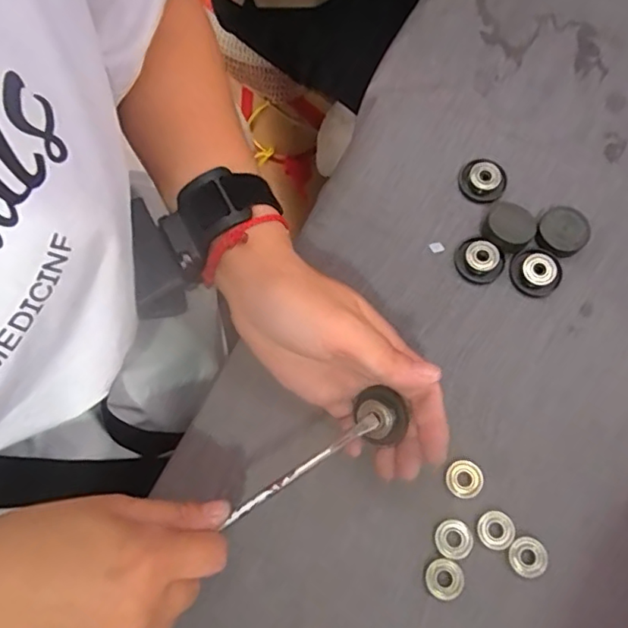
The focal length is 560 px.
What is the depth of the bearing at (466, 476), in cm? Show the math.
Opposite edges: (464, 459), (464, 499)
Physical size ≈ 2.4 cm
Size in pixels = 499 − 459 = 40 px
Depth = focal length × physical size ÷ size in pixels = 560 × 2.4 ÷ 40 = 33.6 cm
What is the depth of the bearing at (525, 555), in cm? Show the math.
Opposite edges: (528, 535), (528, 579)
Physical size ≈ 2.4 cm
Size in pixels = 579 − 535 = 44 px
Depth = focal length × physical size ÷ size in pixels = 560 × 2.4 ÷ 44 = 30.5 cm
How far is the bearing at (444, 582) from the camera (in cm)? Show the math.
Opposite edges: (444, 558), (444, 601)
Physical size ≈ 2.4 cm
Size in pixels = 601 − 558 = 43 px
Depth = focal length × physical size ÷ size in pixels = 560 × 2.4 ÷ 43 = 31.3 cm
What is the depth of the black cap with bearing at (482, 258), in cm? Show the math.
Opposite edges: (453, 261), (505, 261)
Physical size ≈ 3.4 cm
Size in pixels = 505 − 453 = 52 px
Depth = focal length × physical size ÷ size in pixels = 560 × 3.4 ÷ 52 = 36.6 cm
